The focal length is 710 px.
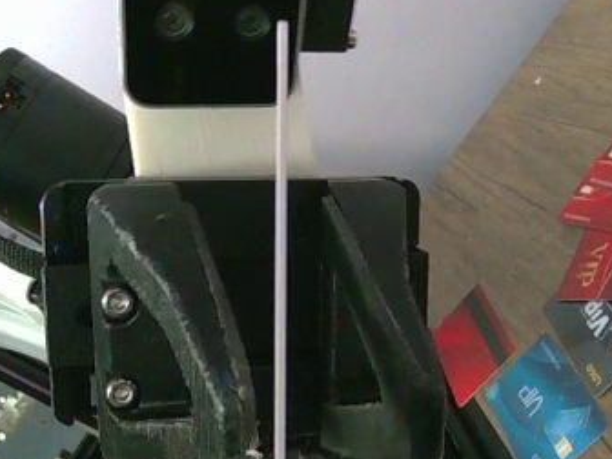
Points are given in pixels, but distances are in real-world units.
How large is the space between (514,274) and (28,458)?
4.067ft

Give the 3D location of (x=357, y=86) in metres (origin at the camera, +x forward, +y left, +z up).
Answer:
(0.712, -0.051, 0.142)

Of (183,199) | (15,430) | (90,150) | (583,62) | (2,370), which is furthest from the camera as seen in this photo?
(15,430)

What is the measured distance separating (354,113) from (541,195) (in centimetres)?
25.6

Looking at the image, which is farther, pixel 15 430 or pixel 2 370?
pixel 15 430

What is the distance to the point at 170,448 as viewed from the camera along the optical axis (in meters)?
0.133

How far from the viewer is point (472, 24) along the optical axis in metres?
0.704

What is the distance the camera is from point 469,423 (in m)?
0.442

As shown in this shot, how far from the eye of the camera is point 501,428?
1.360ft

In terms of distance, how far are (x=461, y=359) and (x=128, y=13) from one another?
381 millimetres

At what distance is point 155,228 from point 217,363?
0.043 meters

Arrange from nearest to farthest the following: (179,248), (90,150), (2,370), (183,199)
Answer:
(179,248) → (183,199) → (90,150) → (2,370)

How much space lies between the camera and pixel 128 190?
0.517ft

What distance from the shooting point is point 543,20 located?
710 millimetres

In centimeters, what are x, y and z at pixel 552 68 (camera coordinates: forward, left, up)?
(60.0, -20.3, 13.3)

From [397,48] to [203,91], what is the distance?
22.00 inches

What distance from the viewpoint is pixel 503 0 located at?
2.295ft

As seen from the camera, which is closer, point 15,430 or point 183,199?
point 183,199

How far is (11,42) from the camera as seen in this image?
25.58 inches

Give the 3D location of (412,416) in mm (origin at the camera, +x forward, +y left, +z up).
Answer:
(119, -18, -31)

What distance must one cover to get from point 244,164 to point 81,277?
2.07 inches

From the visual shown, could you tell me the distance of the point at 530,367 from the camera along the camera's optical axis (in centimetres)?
42.2

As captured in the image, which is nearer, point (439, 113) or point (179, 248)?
point (179, 248)
